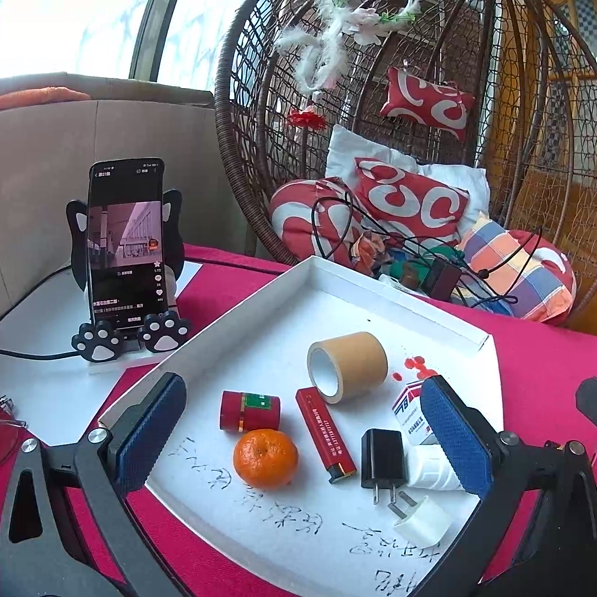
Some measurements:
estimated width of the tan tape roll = 0.066 meters
